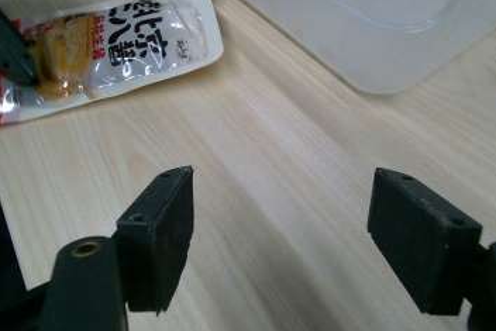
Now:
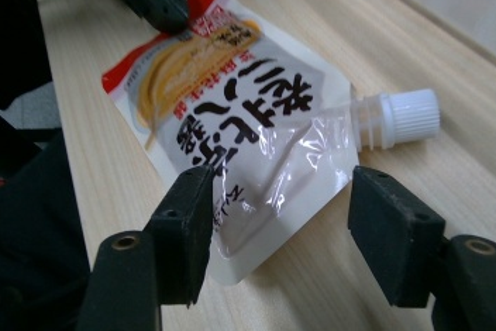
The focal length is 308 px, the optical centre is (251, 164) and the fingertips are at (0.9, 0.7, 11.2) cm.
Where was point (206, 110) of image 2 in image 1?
[118, 35]
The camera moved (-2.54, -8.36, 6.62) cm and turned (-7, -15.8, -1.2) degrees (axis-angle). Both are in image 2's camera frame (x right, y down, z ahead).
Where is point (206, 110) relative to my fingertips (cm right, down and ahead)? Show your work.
In image 1: (118, 35)
Lens distortion: small
Corrected for the turn = (118, 35) rotated by (7, 15.8, 1.2) degrees = (208, -2)
Parallax in y = -2 − 110 = -112 px
Pixels from centre = -2 − 164 = -166 px
Depth = (focal length × move down − pixels from centre × move ahead) / parallax = (308 × (-8.36) − (-166) × 6.62) / (-112) = (-2574.88 − (-1098.92)) / (-112) = -1475.96 / (-112) = 13.2 cm
Right of the camera = (x − centre x) × depth / focal length = (206 − 251) × 13.2 / 308 = -1.9 cm
Down from the camera = (y − centre y) × depth / focal length = (110 − 164) × 13.2 / 308 = -2.3 cm
From the fingertips = (right, down, depth) − fingertips = (-1.9, -2.3, 13.2) − (0.9, 0.7, 11.2) = (-2.8, -3.0, 2.0) cm
Would closing now pinch that exact spot? no
